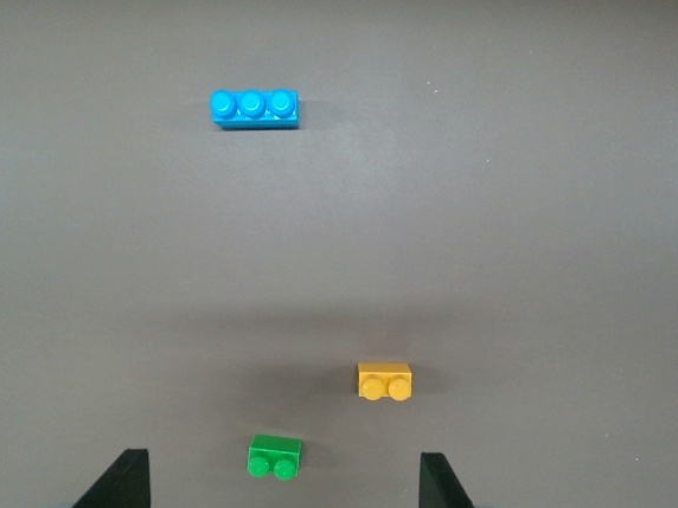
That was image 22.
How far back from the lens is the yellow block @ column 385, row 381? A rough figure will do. 55 cm
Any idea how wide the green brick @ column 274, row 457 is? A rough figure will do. 6 cm
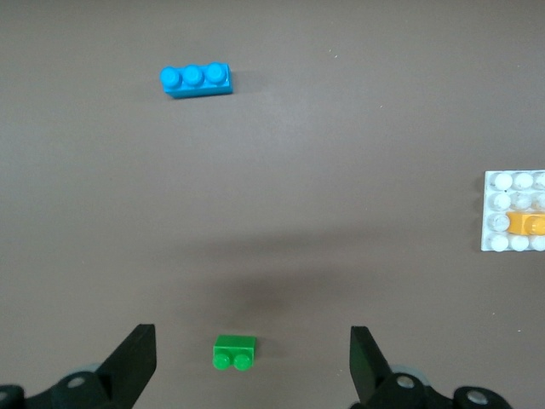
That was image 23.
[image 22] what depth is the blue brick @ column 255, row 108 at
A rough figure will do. 49 cm
